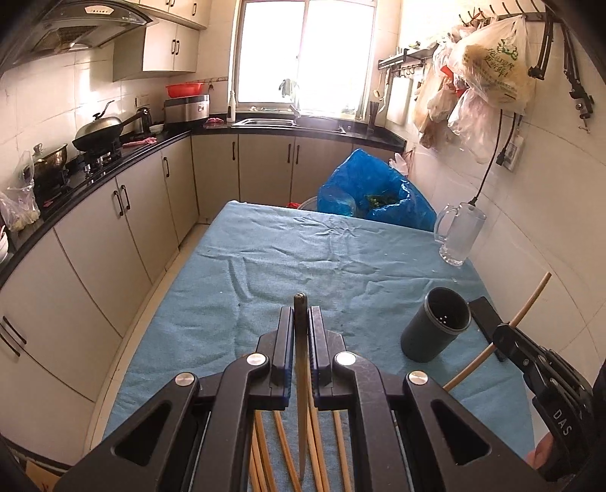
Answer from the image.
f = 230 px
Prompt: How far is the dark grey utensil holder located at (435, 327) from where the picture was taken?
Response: 25.9 centimeters

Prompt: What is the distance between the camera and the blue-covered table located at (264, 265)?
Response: 44.7 centimeters

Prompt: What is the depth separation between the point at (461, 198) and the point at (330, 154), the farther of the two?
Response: 66.4 centimeters

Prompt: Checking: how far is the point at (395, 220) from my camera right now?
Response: 67.2 centimeters

